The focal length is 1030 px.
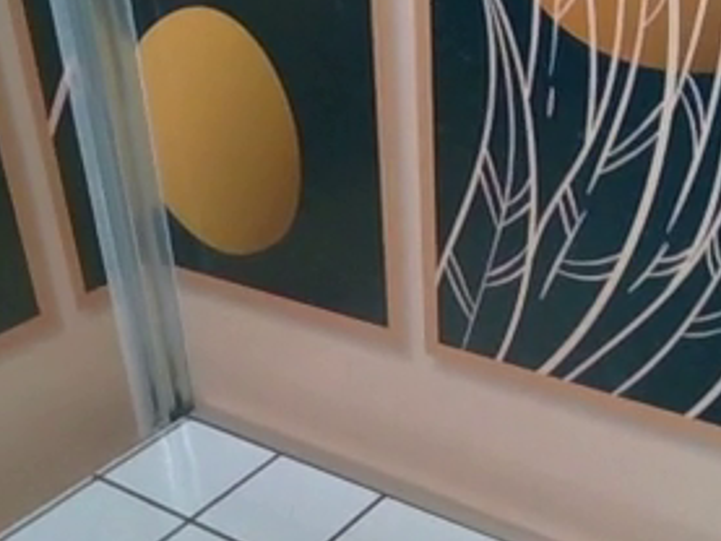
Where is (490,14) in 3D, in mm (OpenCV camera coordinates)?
(71, -138, 588)

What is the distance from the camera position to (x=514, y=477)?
2.277 feet

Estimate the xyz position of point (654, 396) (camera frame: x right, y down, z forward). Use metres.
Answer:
(0.173, 0.075, 0.605)

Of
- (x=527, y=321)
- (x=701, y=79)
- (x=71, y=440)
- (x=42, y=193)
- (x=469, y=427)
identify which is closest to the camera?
(x=701, y=79)

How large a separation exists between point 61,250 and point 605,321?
423mm

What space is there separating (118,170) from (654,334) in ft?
1.41

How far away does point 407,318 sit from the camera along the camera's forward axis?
0.71 m

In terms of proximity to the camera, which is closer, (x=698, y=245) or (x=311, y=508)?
(x=698, y=245)

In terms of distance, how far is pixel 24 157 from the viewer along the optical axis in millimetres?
759

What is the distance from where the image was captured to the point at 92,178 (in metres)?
0.81

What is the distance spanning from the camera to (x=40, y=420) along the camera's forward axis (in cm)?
80.6

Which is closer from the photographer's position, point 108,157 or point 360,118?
point 360,118

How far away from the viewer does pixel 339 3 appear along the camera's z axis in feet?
2.13

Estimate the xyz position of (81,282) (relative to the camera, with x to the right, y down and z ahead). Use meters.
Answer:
(-0.221, 0.010, 0.821)

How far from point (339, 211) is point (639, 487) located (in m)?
0.27

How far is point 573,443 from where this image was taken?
65.4cm

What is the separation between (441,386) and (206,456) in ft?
0.67

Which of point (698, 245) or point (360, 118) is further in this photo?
point (360, 118)

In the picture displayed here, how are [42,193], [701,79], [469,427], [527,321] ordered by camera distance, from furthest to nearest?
1. [42,193]
2. [469,427]
3. [527,321]
4. [701,79]

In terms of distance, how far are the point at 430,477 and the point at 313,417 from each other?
4.56 inches

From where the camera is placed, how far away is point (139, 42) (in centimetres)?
77.6

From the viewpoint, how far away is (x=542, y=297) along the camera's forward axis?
63.1cm

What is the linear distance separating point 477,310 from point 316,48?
0.20m
